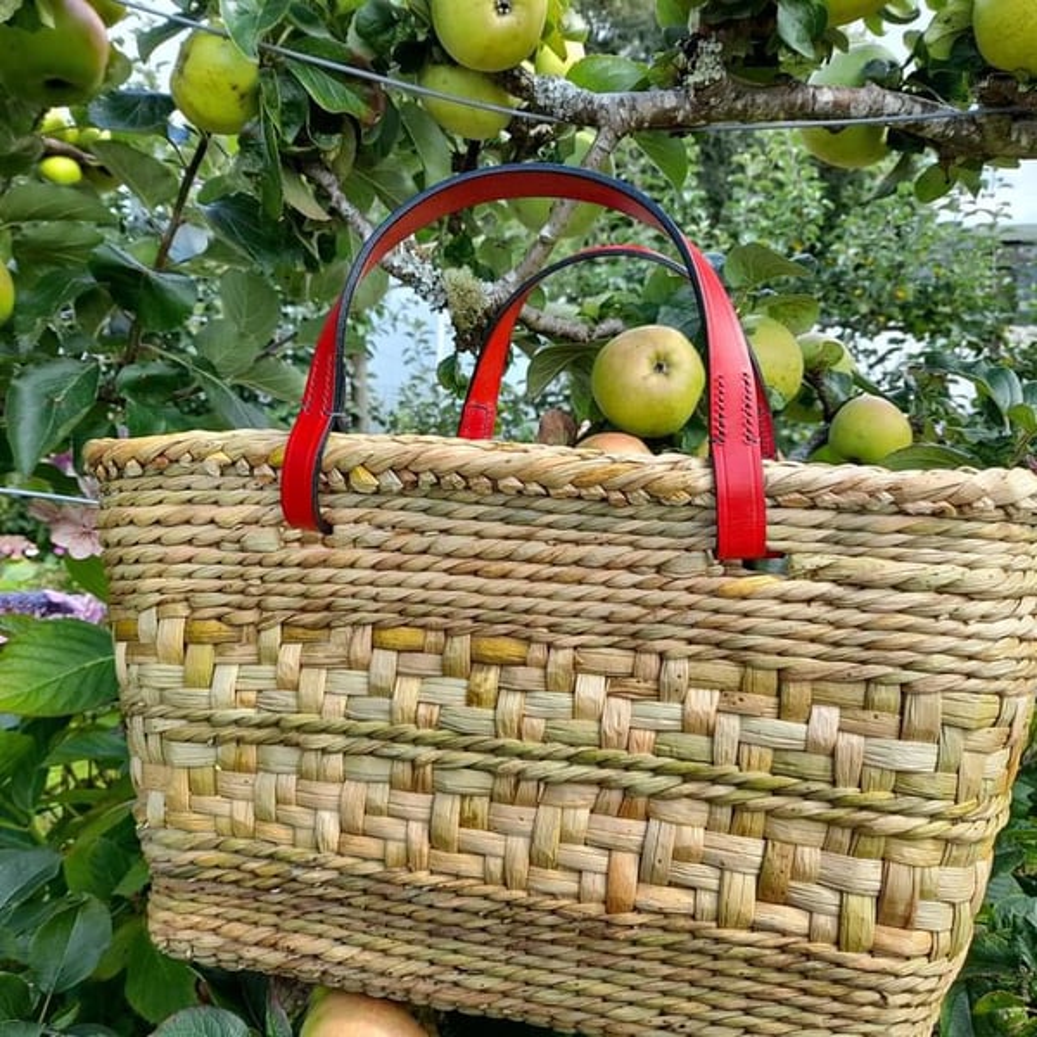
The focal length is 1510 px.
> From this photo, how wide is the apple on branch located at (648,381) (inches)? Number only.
2.4
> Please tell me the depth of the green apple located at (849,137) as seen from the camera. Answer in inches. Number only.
35.5
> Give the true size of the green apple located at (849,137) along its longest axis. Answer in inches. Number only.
3.0
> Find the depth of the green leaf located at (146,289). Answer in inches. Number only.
36.7
